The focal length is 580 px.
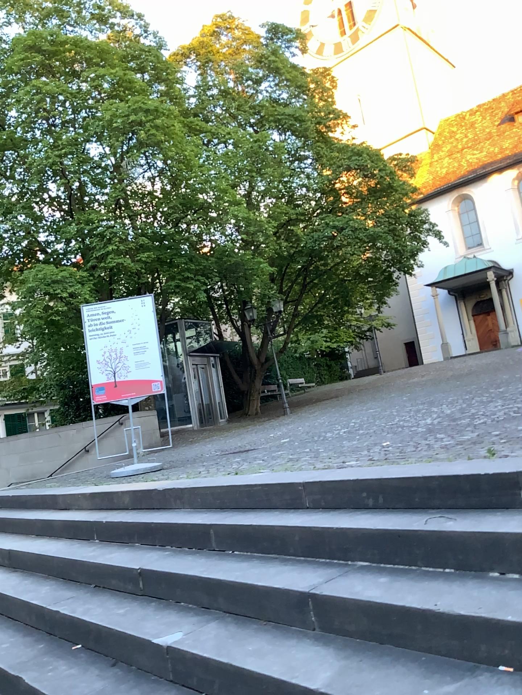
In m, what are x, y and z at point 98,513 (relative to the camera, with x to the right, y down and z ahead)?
(-1.20, 1.29, 4.28)

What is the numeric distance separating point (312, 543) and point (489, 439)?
1.72m

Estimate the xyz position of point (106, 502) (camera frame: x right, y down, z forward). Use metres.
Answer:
(-1.17, 1.23, 4.38)

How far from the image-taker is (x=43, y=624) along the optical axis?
10.4 ft

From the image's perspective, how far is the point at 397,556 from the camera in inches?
88.8

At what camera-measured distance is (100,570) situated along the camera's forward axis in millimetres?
3455

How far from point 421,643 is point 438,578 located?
0.26 metres

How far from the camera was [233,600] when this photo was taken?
2.51 m

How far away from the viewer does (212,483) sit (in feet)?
12.3

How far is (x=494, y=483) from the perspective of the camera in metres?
2.32

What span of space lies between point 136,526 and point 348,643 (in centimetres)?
217

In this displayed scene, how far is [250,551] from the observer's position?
2.87 m

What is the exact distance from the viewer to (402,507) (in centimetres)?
253

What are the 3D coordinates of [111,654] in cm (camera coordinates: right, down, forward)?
(-69, 147, 269)

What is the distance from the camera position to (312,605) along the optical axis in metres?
2.18
